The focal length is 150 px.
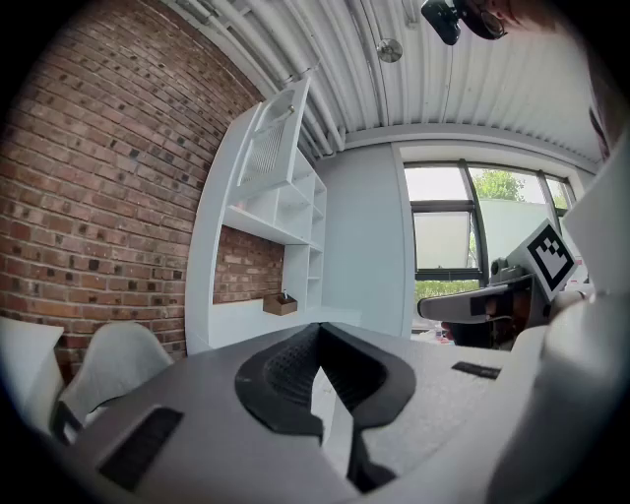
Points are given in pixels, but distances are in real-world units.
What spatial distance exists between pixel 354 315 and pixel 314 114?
6.854 ft

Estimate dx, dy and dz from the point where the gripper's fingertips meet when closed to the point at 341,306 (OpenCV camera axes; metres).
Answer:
(0.256, 0.547, 1.390)

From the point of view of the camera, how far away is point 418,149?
1459 millimetres

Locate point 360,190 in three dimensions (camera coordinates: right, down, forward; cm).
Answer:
(52.9, -70.4, 165.3)

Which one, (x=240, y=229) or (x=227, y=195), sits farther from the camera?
(x=240, y=229)

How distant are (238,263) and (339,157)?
188.2 cm

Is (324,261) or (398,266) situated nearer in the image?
(398,266)

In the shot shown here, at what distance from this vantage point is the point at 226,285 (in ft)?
2.610

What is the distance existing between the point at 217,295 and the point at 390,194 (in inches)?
71.49

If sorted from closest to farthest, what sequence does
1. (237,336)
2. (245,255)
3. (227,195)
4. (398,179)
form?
(227,195) → (237,336) → (245,255) → (398,179)

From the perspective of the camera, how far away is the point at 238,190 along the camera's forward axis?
1.514 feet

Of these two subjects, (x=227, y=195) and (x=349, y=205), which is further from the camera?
(x=349, y=205)

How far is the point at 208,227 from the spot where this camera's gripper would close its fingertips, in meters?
0.592

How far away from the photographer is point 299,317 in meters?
1.229

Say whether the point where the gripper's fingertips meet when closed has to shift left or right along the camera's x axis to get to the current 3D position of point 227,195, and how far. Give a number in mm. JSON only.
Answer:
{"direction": "left", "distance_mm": 335}

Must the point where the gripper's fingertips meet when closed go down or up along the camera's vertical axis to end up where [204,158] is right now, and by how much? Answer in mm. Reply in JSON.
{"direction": "up", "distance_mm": 554}

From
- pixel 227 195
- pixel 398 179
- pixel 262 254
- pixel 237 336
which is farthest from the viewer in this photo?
pixel 398 179

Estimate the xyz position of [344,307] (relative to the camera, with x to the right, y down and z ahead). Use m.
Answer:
(0.294, 0.607, 1.487)

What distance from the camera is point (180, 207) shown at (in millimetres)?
550

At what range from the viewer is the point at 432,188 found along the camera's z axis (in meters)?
1.596

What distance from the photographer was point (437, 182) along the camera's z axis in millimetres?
1572

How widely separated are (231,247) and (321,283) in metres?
0.812

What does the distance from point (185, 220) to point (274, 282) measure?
31.11 inches

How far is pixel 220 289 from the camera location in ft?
2.487

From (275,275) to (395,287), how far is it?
112.8 centimetres

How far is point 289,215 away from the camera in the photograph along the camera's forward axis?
3.989ft

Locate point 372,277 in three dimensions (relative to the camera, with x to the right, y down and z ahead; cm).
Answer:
(56.9, 27.5, 143.0)
